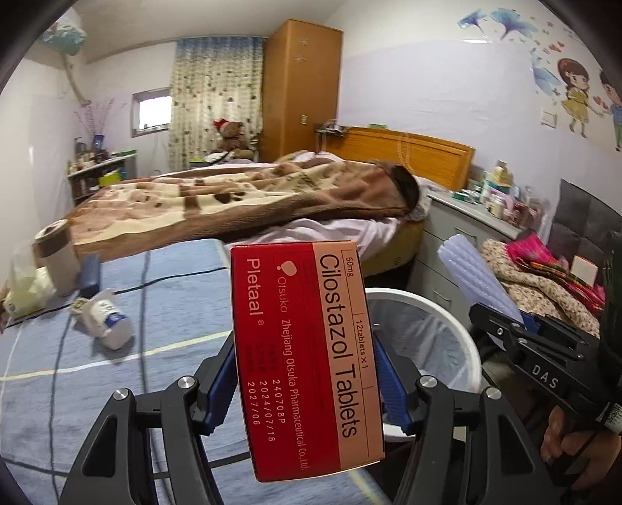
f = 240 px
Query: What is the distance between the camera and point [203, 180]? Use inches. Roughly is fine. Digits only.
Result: 49
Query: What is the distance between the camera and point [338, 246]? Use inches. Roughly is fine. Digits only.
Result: 4
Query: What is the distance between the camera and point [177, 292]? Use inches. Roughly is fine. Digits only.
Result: 13
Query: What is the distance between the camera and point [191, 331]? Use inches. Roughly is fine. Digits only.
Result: 11
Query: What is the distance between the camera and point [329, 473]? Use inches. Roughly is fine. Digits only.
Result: 3
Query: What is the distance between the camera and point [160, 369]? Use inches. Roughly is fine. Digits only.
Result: 9
